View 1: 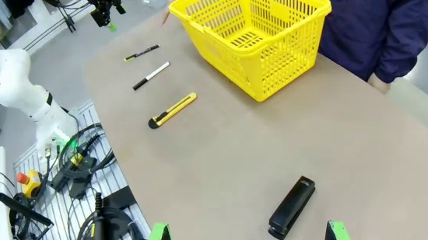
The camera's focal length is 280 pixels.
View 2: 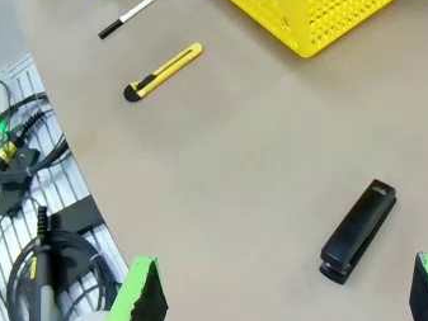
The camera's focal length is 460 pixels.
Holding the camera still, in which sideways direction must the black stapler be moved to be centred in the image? left
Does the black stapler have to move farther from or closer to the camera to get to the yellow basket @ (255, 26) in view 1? farther
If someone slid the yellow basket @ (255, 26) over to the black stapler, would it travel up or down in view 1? down
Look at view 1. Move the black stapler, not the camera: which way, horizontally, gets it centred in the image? left
